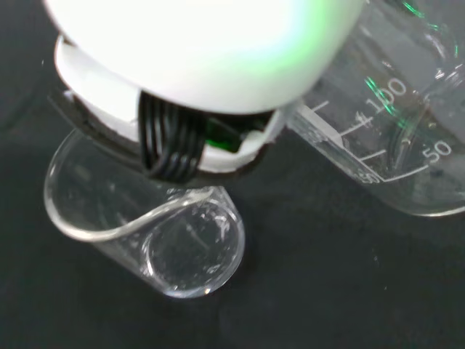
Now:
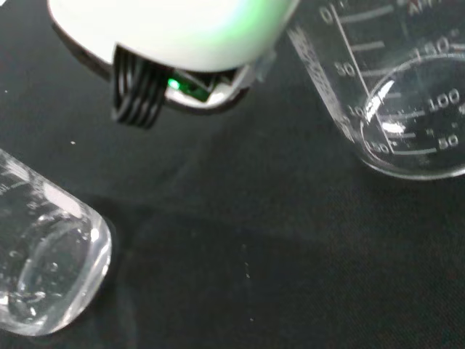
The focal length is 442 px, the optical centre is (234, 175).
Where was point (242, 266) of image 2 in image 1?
[368, 251]
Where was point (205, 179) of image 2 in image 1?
[318, 183]
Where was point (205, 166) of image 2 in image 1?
[316, 173]
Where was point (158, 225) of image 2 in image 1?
[283, 216]
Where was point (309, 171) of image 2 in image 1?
[409, 187]
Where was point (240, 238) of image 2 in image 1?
[362, 231]
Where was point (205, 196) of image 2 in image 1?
[322, 197]
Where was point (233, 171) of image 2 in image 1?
[343, 180]
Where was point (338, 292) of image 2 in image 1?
[447, 271]
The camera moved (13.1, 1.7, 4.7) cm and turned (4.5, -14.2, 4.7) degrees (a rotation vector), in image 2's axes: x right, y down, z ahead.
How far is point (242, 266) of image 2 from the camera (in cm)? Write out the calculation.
Same point in image 1: (368, 251)
Lens distortion: small
With the camera's turn undone = (368, 251) rotated by (-4.5, 14.2, -4.7) degrees = (512, 281)
Disparity in x = 512 - 242 = 270 px
Pixels from centre = 512 - 234 = 278 px
Depth = (focal length * move right - pixels from centre * move ahead) / disparity = (442 * 13.1 - 278 * 4.7) / 270 = (5790.2 - 1306.6) / 270 = 4483.6 / 270 = 16.6 cm
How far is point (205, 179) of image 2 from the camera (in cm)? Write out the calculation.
Same point in image 1: (318, 183)
Lens distortion: small
With the camera's turn undone = (318, 183) rotated by (-4.5, 14.2, -4.7) degrees = (442, 208)
Disparity in x = 442 - 205 = 237 px
Pixels from centre = 442 - 234 = 208 px
Depth = (focal length * move right - pixels from centre * move ahead) / disparity = (442 * 13.1 - 208 * 4.7) / 237 = (5790.2 - 977.6) / 237 = 4812.6 / 237 = 20.3 cm
